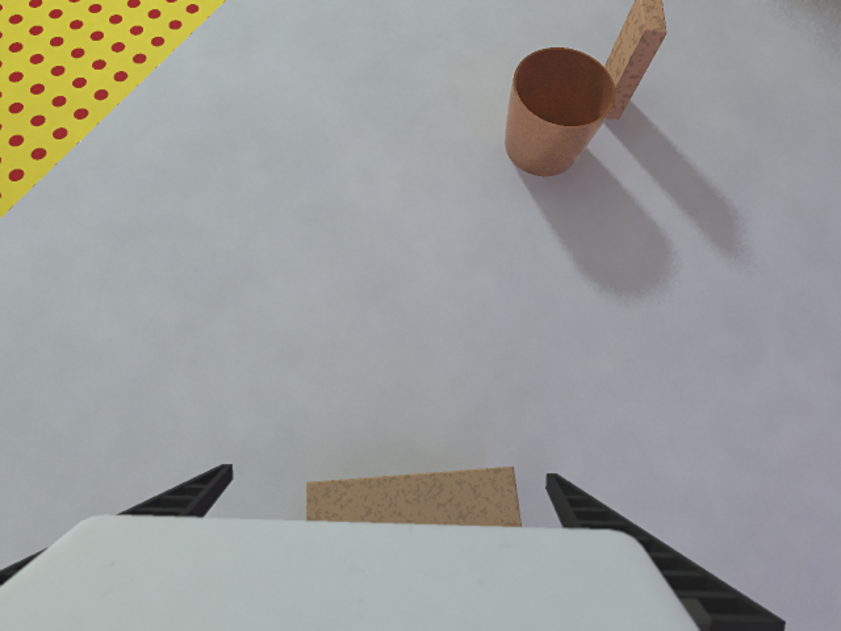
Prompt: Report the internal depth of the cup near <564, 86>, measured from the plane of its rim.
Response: Approximately 53 mm

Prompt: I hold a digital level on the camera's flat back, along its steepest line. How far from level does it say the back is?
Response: Approximately 21 deg

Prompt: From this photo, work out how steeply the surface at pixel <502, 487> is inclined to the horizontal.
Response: Approximately 0 deg

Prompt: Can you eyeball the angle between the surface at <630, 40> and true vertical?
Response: Approximately 0 deg

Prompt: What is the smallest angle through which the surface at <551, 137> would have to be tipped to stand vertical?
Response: Approximately 3 deg

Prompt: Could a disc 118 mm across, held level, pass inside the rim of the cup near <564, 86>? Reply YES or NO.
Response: NO

